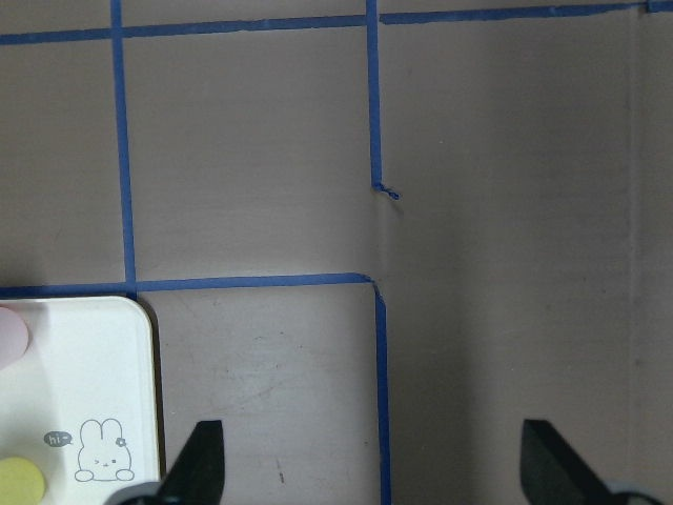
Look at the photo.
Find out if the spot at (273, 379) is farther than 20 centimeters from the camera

yes

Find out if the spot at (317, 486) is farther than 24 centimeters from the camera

yes

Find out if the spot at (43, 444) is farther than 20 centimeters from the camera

yes

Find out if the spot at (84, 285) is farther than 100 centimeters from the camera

no

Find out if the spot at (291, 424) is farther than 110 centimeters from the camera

no

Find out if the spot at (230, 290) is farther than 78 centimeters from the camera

no

